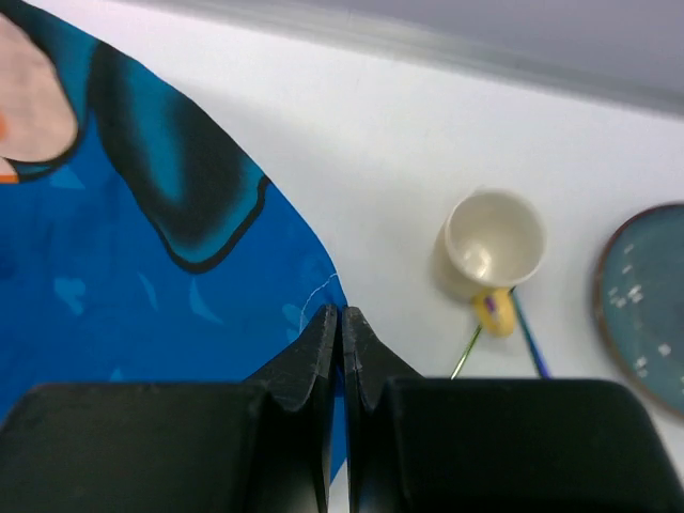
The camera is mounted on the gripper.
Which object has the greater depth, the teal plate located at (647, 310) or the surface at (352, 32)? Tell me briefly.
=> The surface at (352, 32) is further away.
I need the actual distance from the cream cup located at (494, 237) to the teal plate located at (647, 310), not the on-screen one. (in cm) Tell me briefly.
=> Close to 17.4 cm.
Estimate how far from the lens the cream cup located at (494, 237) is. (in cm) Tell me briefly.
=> About 37.6 cm.
